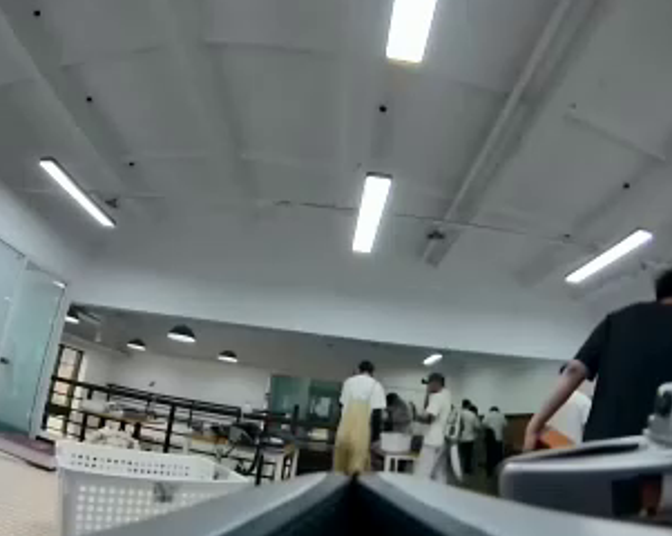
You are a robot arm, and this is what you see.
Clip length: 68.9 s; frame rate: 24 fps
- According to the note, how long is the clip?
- 68.9 s
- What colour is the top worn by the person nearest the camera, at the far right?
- Black
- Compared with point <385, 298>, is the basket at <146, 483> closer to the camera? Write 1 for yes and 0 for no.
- 1
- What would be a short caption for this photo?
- People in a large workroom
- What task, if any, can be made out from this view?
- Unclear; people are standing around a workroom
